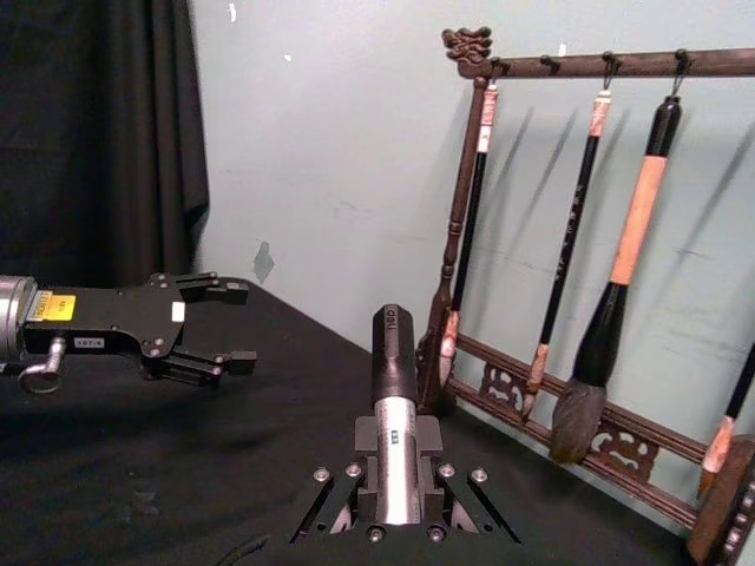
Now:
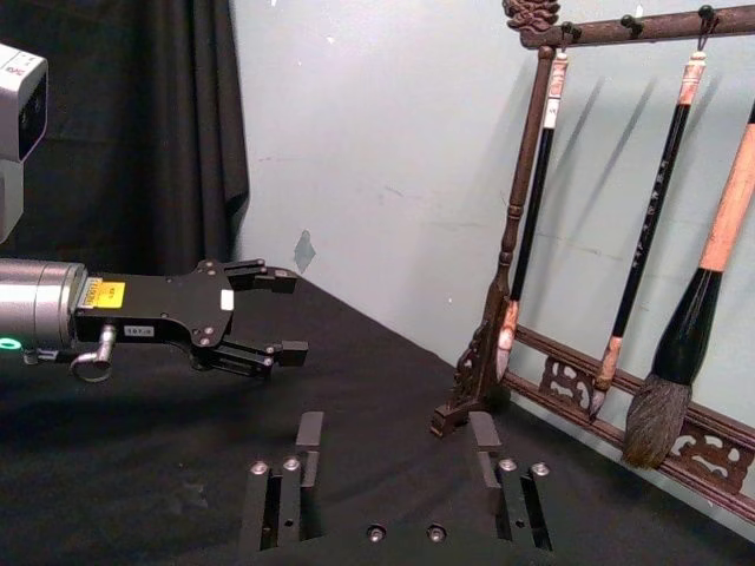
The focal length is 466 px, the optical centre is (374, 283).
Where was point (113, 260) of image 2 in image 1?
[67, 270]
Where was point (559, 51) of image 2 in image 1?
[491, 82]
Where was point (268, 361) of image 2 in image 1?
[217, 370]
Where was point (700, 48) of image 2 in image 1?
[605, 87]
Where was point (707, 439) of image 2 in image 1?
[621, 435]
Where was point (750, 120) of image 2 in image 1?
[646, 153]
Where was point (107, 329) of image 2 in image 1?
[57, 341]
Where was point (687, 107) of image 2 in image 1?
[596, 139]
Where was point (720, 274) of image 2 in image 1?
[626, 286]
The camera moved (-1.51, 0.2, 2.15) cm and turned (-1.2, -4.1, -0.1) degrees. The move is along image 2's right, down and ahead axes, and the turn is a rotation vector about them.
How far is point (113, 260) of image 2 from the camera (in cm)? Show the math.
Same point in image 1: (67, 270)
Lens distortion: small
With the camera's turn undone = (67, 270) rotated by (1.2, 4.1, 0.1) degrees = (113, 260)
Parallax in x = 113 - 113 = 0 px, too small to triangulate
Estimated depth ≈ 88.4 cm
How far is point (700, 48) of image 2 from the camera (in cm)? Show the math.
Same point in image 1: (605, 87)
Lens distortion: small
With the camera's turn undone = (605, 87) rotated by (1.2, 4.1, 0.1) degrees = (651, 68)
Parallax in x = 651 - 700 = -49 px
Pixels from centre = 651 - 374 = 277 px
Depth = (focal length * move right - pixels from centre * move ahead) / parallax = (466 * (-1.51) - 277 * 2.15) / (-49) = (-703.66 - 595.55) / (-49) = -1299.21 / (-49) = 26.5 cm
